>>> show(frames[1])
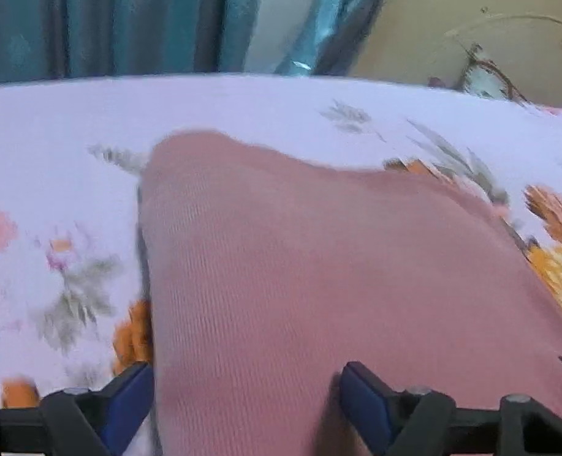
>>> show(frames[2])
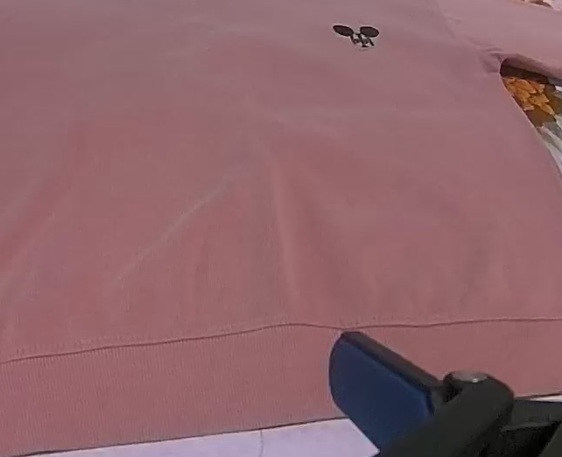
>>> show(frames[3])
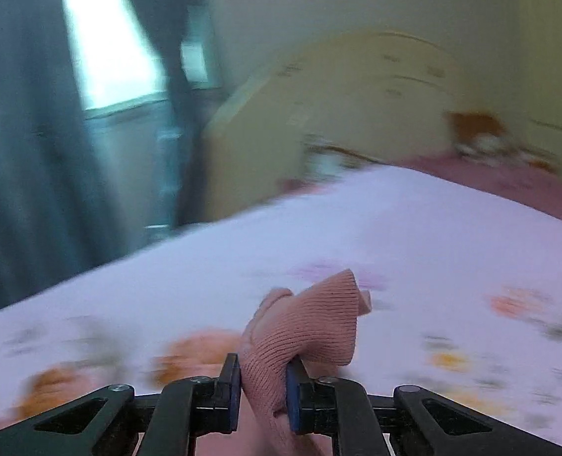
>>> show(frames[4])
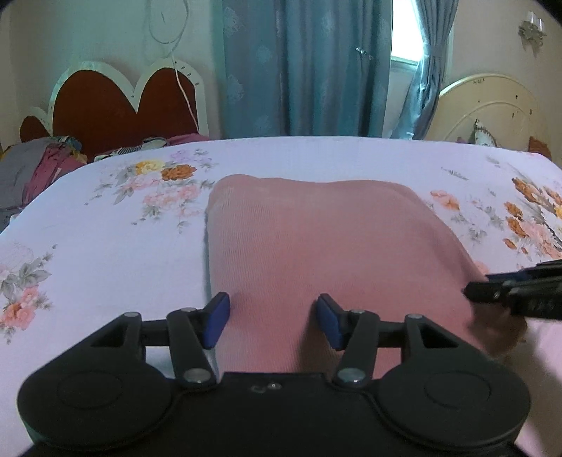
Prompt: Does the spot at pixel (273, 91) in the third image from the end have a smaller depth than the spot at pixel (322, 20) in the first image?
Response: Yes

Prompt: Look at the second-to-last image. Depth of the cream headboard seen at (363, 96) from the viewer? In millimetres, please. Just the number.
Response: 1462

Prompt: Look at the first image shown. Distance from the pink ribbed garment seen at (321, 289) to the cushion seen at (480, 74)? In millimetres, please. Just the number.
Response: 1454

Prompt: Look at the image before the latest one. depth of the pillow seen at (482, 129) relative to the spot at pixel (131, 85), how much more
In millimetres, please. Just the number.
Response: 499

